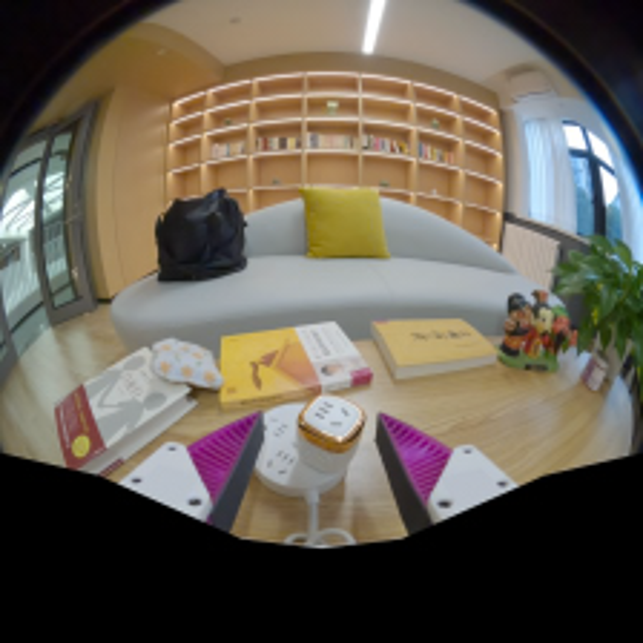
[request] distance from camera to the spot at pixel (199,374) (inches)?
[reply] It's 10.8 inches away.
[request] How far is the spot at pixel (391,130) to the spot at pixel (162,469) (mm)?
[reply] Straight line: 2975 millimetres.
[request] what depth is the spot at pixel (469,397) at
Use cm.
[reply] Estimated at 29.6 centimetres.
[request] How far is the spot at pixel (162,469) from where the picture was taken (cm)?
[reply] The depth is 7.3 centimetres.
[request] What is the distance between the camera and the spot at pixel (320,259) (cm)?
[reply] It's about 109.5 centimetres away.
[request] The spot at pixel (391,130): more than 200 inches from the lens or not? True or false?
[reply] False
